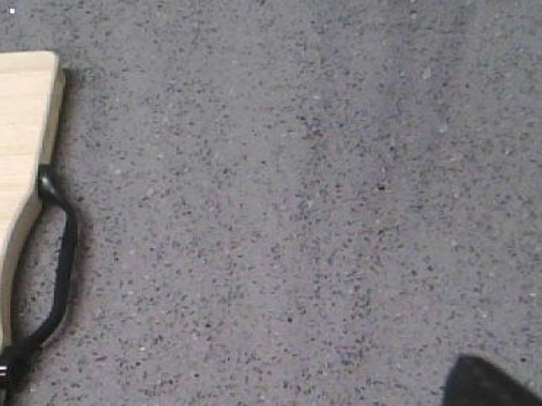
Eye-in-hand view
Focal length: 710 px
How far back from the lens is the spot at (514, 230) in cm? Just the number.

32.9

depth of the spot at (490, 83)
Answer in cm. Just the number.

38.7

How far is the spot at (124, 196) located from the spot at (490, 83) in cm? Just the number.

20.0

Which is further into the scene, the spot at (424, 28) or the spot at (216, 238)?

spot at (424, 28)

Checking: how far is the spot at (2, 187) from my camera right now in cm? Just the number.

33.3

Estimate depth: the spot at (298, 246). Answer in cm. Just the number.

32.7

What depth does the camera see the spot at (124, 196) at in cm? Just the number.

34.9

